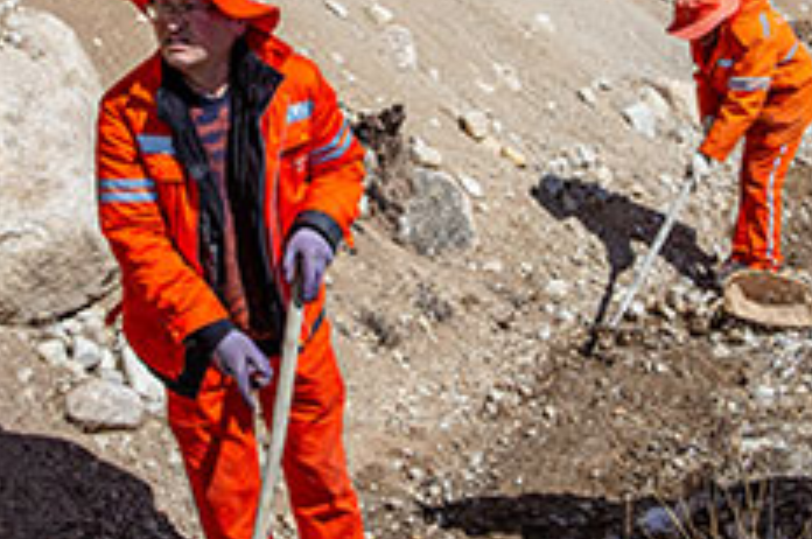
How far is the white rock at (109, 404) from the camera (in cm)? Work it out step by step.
Edges: (63, 404), (145, 404)
True size ≈ 28.3 cm
Apparent size = 145 - 63 = 82 px
Focal length ≈ 1170 px
Distance = focal length * true size / apparent size = 1170 * 28.3 / 82 = 403.8 cm
